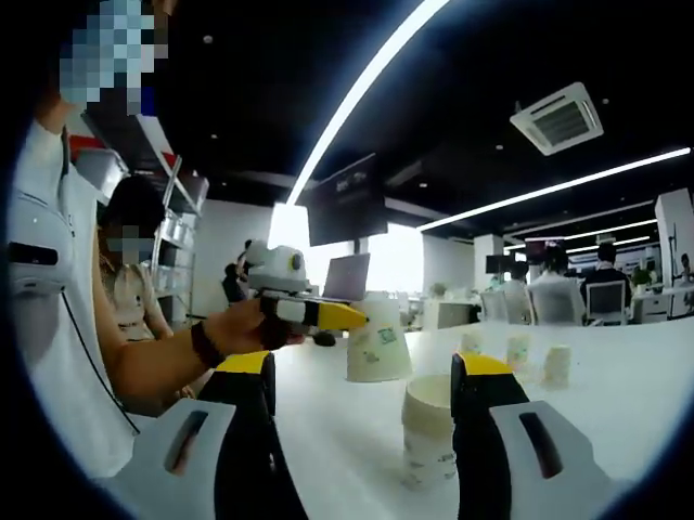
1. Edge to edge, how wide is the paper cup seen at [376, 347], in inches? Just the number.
2.2
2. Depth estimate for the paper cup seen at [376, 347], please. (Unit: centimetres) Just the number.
21.1
